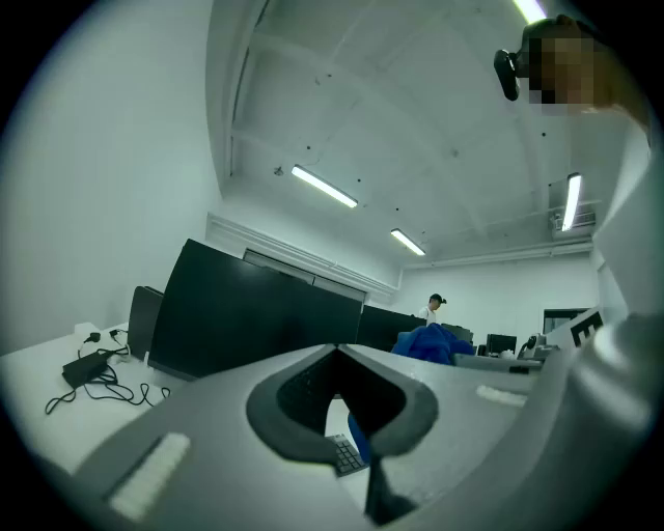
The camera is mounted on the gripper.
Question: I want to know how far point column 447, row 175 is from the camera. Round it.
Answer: 2.0 m.

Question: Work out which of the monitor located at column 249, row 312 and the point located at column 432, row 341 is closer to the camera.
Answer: The point located at column 432, row 341.

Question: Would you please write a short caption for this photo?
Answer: A gripper's fisheye view of a bright workspace.

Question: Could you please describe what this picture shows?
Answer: A wide-angle view from a gripper shows an office-like room with dark monitors on a white desk, a tangle of cables, and people in the background and at the upper right.

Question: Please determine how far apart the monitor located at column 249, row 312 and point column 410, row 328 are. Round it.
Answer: 1.1 m.

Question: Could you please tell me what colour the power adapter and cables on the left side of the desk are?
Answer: Black.

